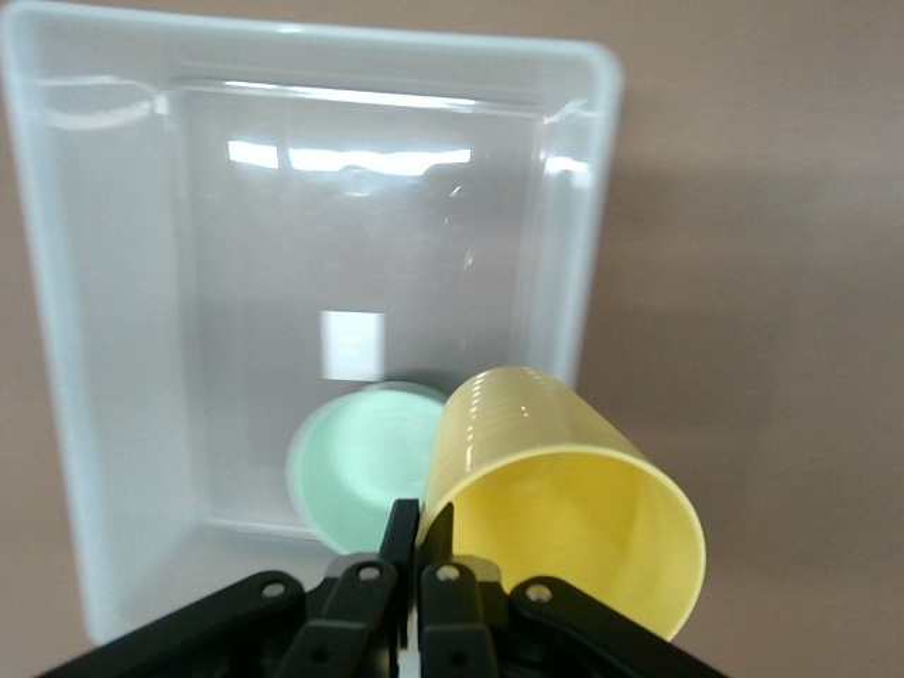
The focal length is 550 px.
Q: At what distance from the camera does the white label appear? Report lengths in cm. Leave out the unit.
A: 35.2
Q: What's the white label's width? Report lengths in cm. Leave out the unit.
A: 4.0
Q: What distance is the small glossy mint-green bowl from the camera at? Report lengths in cm. Leave out the unit.
A: 37.2
Q: Could you estimate how far the yellow cup is from the camera? Report lengths in cm. Leave out the unit.
A: 21.7
